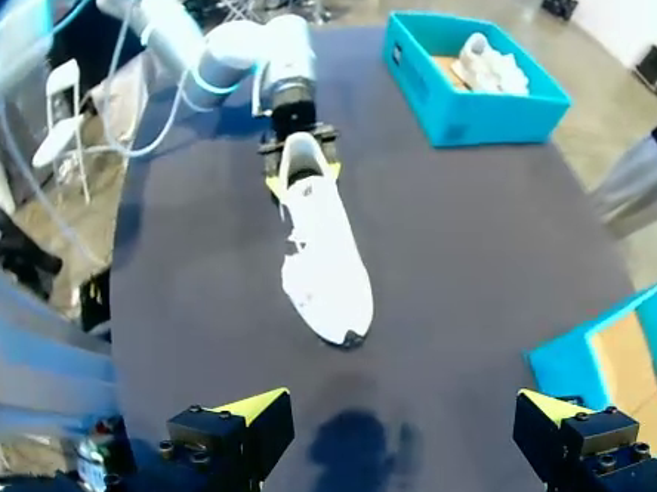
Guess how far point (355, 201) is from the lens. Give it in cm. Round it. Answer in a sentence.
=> The range from the camera to point (355, 201) is 50 cm.
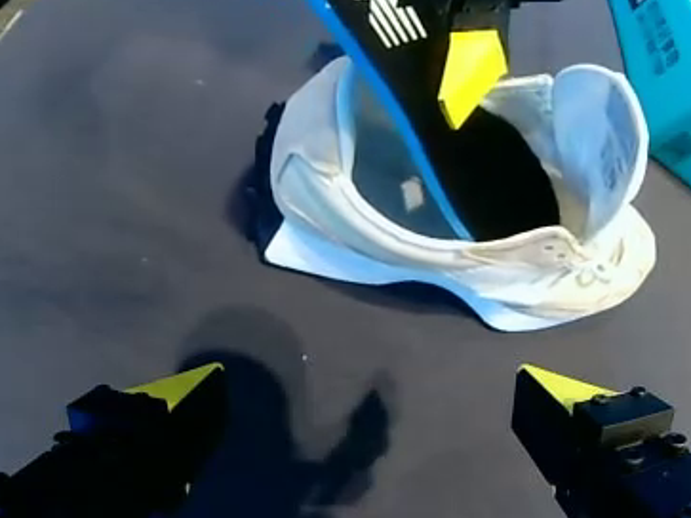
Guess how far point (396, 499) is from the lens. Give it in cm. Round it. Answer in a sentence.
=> The range from the camera to point (396, 499) is 21 cm.
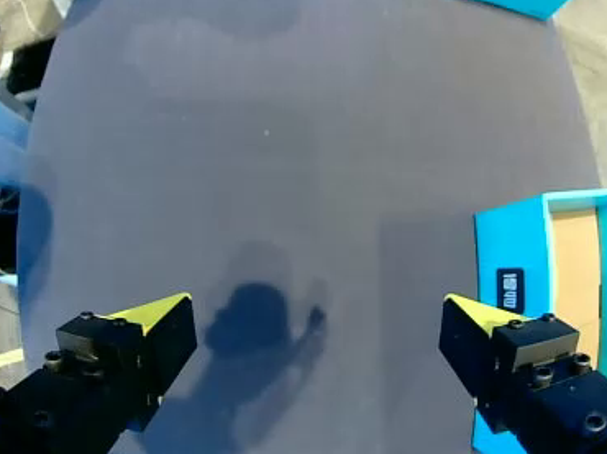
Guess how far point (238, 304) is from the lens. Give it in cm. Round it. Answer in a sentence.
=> The range from the camera to point (238, 304) is 40 cm.
